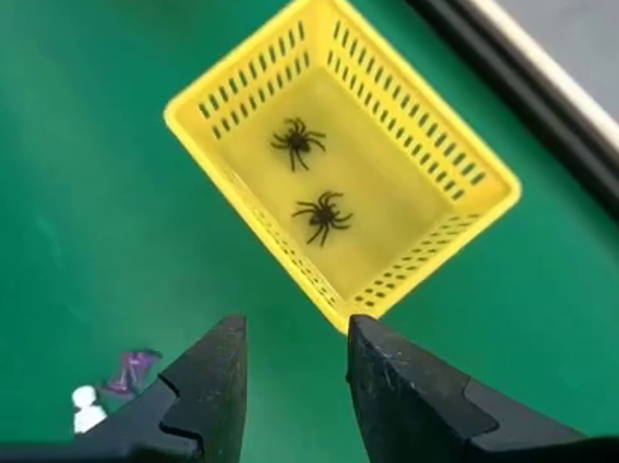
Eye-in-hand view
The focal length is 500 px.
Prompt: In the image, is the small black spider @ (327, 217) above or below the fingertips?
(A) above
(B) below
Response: (A)

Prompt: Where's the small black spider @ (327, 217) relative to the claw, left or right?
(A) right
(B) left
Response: (A)

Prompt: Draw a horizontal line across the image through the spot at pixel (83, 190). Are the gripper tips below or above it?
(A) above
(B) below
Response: (B)

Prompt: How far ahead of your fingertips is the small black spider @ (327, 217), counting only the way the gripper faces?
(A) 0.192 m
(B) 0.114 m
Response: (A)

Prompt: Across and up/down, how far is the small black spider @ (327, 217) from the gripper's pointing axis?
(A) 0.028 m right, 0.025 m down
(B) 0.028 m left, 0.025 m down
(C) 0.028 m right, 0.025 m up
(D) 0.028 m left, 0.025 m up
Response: (A)

